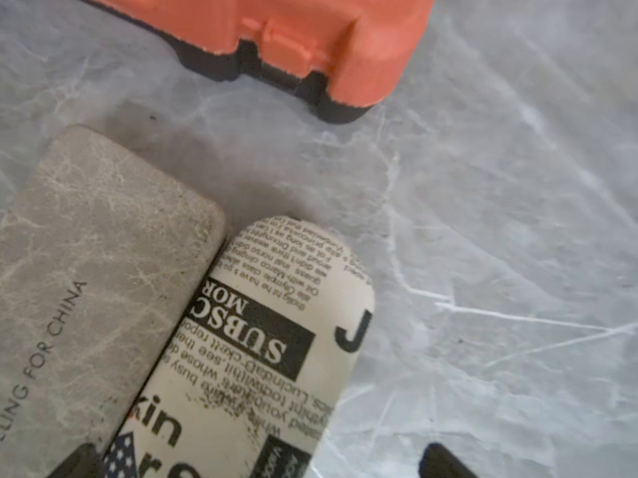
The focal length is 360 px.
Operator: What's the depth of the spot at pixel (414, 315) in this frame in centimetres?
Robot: The spot at pixel (414, 315) sits about 16.9 cm away.
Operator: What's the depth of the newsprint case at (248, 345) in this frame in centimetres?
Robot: The newsprint case at (248, 345) sits about 11.4 cm away.
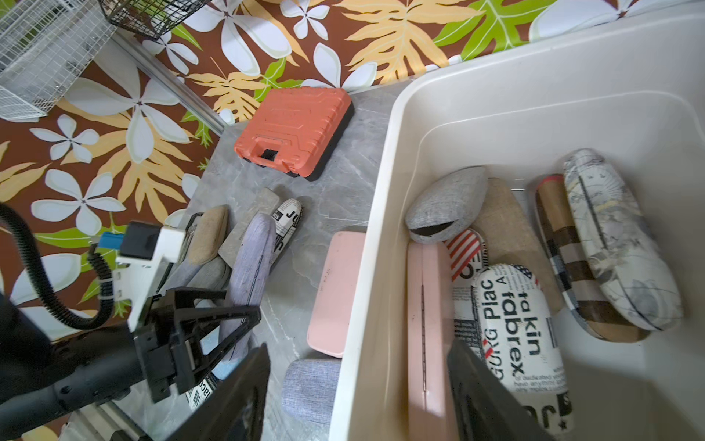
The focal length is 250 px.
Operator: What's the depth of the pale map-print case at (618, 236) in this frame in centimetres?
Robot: The pale map-print case at (618, 236) sits about 18.7 cm away.
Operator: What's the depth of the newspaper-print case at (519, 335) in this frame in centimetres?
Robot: The newspaper-print case at (519, 335) sits about 21.4 cm away.
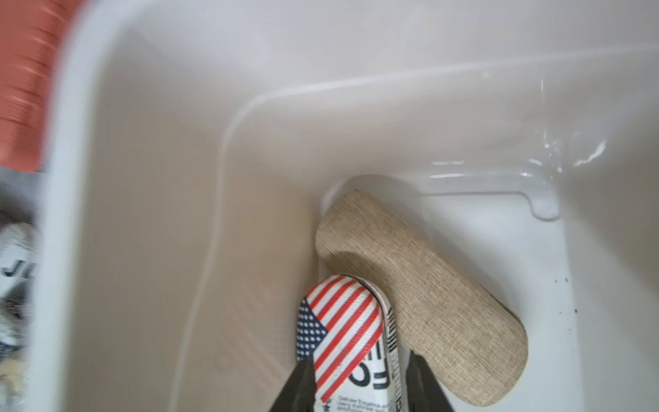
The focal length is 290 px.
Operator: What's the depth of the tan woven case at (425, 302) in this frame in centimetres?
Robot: The tan woven case at (425, 302) sits about 17.7 cm away.
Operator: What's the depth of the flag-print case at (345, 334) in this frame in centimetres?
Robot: The flag-print case at (345, 334) sits about 17.2 cm away.
